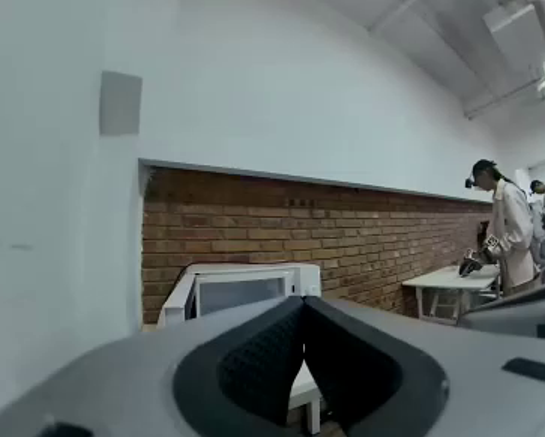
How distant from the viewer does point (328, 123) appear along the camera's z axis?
1238mm

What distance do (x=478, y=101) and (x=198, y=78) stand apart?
162.31 inches

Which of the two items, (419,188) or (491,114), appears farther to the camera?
(491,114)

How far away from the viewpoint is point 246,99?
103.6cm

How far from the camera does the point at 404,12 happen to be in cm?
145.0

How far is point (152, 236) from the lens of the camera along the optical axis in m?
0.957

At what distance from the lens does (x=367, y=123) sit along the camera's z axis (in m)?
1.396

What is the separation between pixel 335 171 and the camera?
1.214 metres

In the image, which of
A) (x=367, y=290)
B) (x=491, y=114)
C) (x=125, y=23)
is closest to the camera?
(x=125, y=23)

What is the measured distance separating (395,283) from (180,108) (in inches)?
67.30

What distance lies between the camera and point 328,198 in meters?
1.347

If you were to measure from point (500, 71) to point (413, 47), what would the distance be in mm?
1750

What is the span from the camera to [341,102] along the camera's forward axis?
4.321ft

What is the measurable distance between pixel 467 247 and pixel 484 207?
105.0cm

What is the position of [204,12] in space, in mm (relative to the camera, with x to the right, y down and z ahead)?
(-432, -1160, 977)

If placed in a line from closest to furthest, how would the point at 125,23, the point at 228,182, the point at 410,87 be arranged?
the point at 125,23, the point at 228,182, the point at 410,87

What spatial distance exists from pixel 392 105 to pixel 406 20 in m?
1.118

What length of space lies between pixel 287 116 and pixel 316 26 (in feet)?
3.259

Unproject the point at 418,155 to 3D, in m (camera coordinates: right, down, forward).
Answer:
(1.235, -0.515, 1.631)

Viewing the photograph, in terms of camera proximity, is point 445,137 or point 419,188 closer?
point 419,188

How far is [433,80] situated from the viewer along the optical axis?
2166 millimetres

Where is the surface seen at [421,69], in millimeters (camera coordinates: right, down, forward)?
(1820, -1814, 2056)
